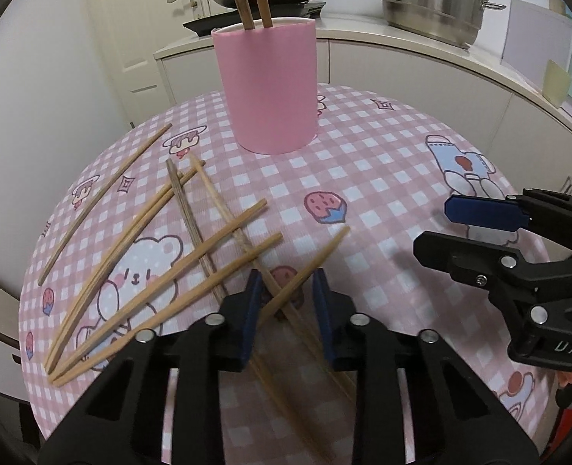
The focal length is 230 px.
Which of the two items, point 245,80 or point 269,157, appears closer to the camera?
point 245,80

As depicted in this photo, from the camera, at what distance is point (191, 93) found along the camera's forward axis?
0.447 metres

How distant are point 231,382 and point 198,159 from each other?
0.184 m

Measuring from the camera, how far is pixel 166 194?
6.96 inches

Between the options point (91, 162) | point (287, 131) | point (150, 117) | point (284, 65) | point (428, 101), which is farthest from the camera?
point (150, 117)

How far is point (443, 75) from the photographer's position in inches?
10.60

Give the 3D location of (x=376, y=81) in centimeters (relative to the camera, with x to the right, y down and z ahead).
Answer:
(16.2, -26.7, 33.3)

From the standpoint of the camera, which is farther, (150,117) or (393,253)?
(150,117)

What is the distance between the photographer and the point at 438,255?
0.091 metres

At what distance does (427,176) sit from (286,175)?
0.119m

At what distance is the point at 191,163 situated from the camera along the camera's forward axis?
19.9 cm

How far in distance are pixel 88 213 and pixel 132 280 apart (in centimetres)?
12.0

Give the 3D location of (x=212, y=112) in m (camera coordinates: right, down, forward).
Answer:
(-0.091, -0.145, 0.250)

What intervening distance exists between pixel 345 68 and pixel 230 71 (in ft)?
0.987

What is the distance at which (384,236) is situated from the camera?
0.142m

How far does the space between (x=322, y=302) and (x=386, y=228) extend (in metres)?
0.079

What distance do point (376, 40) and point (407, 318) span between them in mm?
401

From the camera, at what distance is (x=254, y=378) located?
0.105m

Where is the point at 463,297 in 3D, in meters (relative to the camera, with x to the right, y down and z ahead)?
(0.110, 0.043, 0.112)

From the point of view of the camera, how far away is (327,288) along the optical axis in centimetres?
10.2

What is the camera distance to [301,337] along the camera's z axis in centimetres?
11.5

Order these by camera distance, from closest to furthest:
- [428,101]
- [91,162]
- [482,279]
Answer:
1. [482,279]
2. [91,162]
3. [428,101]

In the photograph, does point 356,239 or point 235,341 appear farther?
point 356,239
